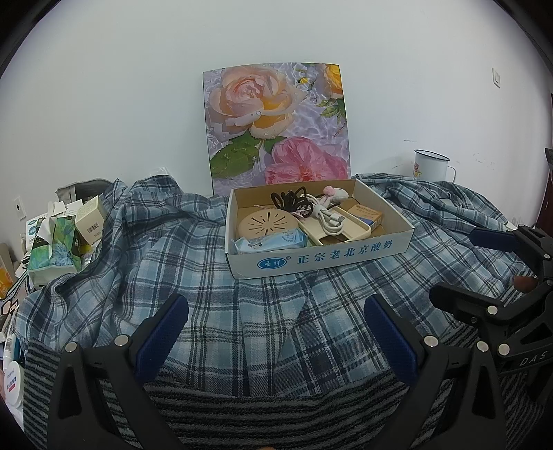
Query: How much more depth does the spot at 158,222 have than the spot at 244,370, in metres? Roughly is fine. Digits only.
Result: 0.19
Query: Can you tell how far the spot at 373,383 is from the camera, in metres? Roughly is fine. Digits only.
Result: 0.11
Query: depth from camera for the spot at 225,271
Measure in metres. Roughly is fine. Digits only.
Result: 0.26
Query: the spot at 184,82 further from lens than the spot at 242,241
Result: yes
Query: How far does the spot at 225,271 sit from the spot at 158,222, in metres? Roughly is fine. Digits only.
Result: 0.18
